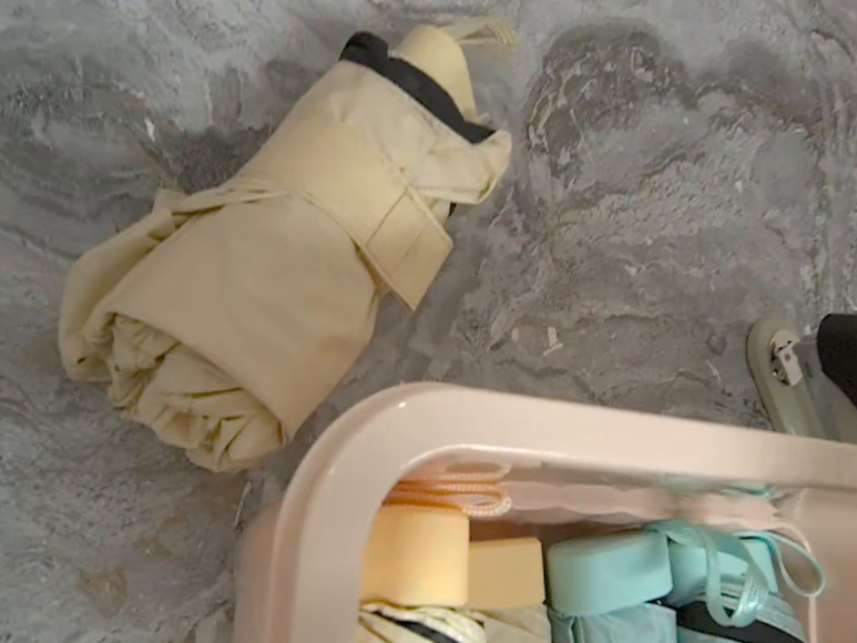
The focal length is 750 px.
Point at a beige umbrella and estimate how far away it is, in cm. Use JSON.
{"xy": [221, 308], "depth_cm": 20.7}
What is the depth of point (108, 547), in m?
0.24
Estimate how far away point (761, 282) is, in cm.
39.8
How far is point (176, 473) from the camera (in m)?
0.25
